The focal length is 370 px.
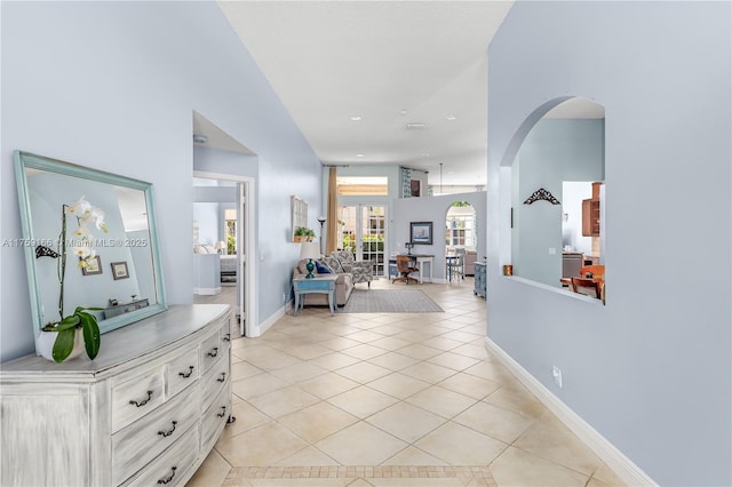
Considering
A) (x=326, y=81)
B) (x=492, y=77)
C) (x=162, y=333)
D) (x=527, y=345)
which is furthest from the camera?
(x=326, y=81)

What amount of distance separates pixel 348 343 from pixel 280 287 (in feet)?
6.39

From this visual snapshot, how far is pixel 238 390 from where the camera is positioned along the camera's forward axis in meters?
3.15

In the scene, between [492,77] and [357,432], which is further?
[492,77]

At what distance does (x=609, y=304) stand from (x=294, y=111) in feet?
17.9

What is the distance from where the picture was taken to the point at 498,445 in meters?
2.32

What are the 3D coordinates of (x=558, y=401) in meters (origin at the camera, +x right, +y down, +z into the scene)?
(1.40, 1.15, 2.65)

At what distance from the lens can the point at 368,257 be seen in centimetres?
1138

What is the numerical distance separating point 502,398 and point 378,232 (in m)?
8.56

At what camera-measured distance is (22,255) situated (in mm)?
1485

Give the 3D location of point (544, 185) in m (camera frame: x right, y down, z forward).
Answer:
(2.81, -0.91, 5.73)

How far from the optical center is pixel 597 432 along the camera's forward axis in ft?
7.29

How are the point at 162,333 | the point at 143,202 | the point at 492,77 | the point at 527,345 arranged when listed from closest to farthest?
1. the point at 162,333
2. the point at 143,202
3. the point at 527,345
4. the point at 492,77

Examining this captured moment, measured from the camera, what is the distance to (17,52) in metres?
1.46

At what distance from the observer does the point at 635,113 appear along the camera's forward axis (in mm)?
1892

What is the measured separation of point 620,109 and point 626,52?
29 centimetres

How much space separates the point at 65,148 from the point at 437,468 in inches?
99.8

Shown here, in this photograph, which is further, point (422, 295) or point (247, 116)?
point (422, 295)

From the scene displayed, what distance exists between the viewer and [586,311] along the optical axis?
7.66 feet

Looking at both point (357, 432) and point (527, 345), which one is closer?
point (357, 432)

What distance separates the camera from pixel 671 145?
65.8 inches

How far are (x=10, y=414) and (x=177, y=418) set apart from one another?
0.63 metres

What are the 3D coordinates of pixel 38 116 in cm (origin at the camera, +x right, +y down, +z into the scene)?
(-139, -54, 155)
